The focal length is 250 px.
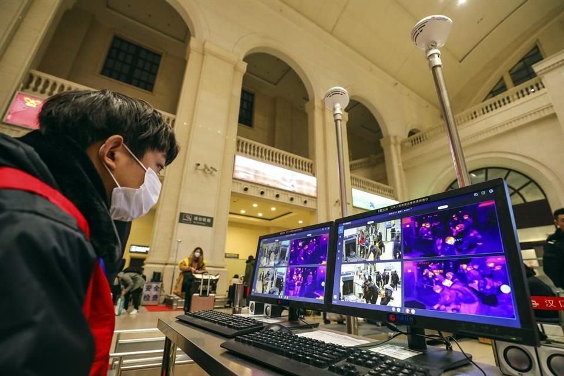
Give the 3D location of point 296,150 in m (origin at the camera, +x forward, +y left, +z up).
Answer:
(12.77, -0.73, 1.88)

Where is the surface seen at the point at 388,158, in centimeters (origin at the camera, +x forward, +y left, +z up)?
(1156, -487, 133)

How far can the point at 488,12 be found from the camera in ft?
36.9

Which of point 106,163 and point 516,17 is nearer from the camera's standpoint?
point 106,163

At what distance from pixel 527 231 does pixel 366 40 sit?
978cm

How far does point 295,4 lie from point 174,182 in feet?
28.7

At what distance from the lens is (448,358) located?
32.3 inches

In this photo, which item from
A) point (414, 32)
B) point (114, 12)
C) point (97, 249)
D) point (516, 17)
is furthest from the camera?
point (516, 17)

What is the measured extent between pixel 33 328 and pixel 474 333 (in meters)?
1.02

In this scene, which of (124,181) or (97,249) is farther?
(124,181)

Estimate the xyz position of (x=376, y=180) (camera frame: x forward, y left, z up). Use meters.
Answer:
(13.18, -4.91, 0.41)

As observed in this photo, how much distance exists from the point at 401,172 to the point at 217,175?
8.43 metres

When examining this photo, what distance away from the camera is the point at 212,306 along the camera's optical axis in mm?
4418

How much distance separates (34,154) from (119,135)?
14.1 inches

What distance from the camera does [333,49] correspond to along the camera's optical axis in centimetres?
1128

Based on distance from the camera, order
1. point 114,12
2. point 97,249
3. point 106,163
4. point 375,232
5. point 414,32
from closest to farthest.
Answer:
point 97,249
point 106,163
point 375,232
point 414,32
point 114,12

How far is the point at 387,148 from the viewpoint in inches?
462

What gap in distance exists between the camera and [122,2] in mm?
9195

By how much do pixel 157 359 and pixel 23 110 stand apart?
6174mm

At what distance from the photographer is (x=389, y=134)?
11750mm

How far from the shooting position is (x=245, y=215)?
11430 mm

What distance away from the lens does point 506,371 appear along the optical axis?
742 mm

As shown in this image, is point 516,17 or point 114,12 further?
point 516,17
